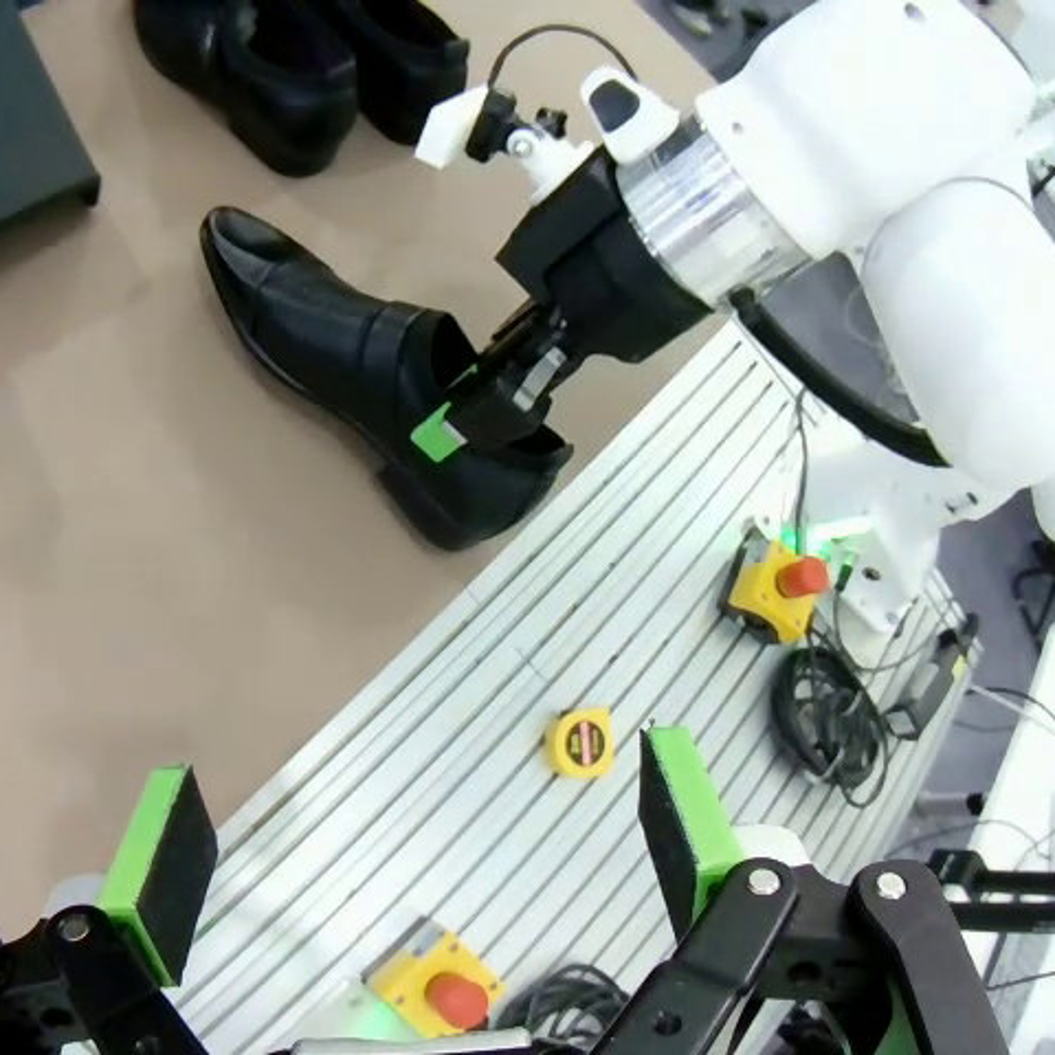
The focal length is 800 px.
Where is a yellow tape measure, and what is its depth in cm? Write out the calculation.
Location: (583, 741)
Edge pixels: (575, 711), (584, 779)
Size in pixels = √((584 - 575)² + (779 - 711)²) = 69 px
Real size ≈ 5.9 cm
Depth = focal length · real size / size in pixels = 800 · 5.9 / 69 = 68.4 cm
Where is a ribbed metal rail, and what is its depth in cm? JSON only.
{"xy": [629, 572], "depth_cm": 73.4}
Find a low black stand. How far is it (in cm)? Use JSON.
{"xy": [16, 113], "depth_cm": 40.7}
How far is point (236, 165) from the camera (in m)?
0.537
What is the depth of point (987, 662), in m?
2.021
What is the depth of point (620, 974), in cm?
63.8
